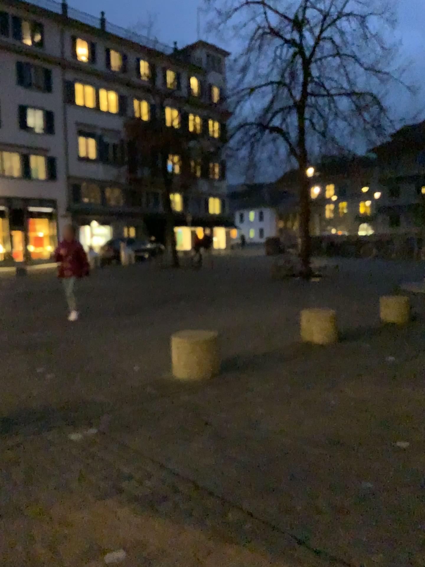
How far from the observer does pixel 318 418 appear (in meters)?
3.68

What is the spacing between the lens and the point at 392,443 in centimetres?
323

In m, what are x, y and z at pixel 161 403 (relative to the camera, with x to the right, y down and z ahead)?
(-0.43, 1.07, 4.04)

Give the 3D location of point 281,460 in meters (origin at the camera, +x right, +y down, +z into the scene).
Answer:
(0.44, 1.15, 2.97)

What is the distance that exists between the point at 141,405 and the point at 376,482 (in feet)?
6.53

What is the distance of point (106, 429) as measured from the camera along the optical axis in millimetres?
3441

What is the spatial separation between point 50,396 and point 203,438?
1602 mm

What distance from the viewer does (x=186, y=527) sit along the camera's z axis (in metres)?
2.25

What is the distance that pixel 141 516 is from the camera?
2346 mm

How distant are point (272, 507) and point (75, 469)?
1190mm

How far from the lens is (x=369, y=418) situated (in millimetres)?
3672

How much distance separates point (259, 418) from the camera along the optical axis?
369cm

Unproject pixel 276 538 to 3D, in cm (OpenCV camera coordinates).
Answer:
(30, 120, 219)

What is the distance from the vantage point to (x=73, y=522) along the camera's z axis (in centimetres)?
229

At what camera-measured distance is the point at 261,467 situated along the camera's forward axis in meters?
2.88
